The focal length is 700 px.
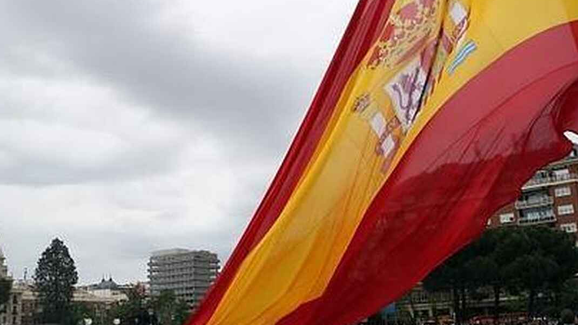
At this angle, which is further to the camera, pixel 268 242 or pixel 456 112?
pixel 268 242

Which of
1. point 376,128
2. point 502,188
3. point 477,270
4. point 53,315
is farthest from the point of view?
point 53,315

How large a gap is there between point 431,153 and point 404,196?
0.80 m

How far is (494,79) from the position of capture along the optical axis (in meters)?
11.3

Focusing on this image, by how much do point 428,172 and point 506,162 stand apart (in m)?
1.14

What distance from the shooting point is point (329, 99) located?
14.8 m

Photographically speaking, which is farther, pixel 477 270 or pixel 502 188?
pixel 477 270

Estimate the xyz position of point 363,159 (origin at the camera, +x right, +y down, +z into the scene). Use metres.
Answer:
(1.36, -0.05, 13.04)

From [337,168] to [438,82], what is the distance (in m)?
2.49

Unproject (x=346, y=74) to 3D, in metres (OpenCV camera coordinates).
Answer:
(1.17, -1.79, 14.60)

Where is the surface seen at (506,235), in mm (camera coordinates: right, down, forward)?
(17757, 6021, 59033)

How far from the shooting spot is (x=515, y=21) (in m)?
11.6

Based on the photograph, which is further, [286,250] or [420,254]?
[286,250]

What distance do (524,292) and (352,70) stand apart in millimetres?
66614

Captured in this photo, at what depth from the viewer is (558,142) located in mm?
11062

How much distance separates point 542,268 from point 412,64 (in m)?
48.9

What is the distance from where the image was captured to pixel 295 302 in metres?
13.5

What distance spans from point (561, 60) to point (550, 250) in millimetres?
52299

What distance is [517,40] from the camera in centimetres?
1149

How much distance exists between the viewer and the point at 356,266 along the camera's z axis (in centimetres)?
1154

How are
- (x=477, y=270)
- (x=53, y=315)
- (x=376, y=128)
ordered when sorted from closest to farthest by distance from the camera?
(x=376, y=128) → (x=477, y=270) → (x=53, y=315)

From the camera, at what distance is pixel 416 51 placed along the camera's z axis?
13.0 m

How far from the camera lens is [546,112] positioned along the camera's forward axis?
10.9 meters
